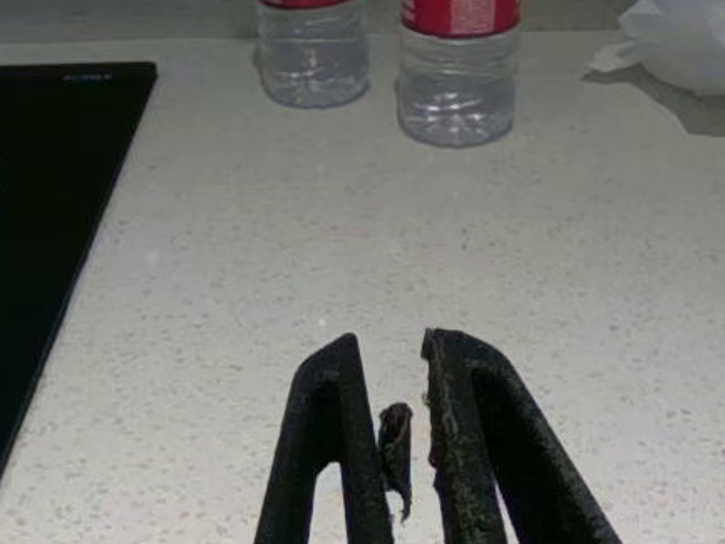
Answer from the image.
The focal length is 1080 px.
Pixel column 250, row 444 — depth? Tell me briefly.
About 0.389 metres from the camera.
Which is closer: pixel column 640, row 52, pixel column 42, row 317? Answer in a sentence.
Pixel column 42, row 317 sits closer.
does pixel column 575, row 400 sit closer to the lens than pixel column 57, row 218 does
Yes.
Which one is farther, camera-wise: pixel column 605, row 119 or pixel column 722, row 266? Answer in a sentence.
Pixel column 605, row 119 is further away.
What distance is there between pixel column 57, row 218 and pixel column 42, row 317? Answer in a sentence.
That's roughly 0.085 metres.
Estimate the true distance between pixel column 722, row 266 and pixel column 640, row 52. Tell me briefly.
Close to 0.200 metres.
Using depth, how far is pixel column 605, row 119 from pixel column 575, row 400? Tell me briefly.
Straight line: 0.255 metres.
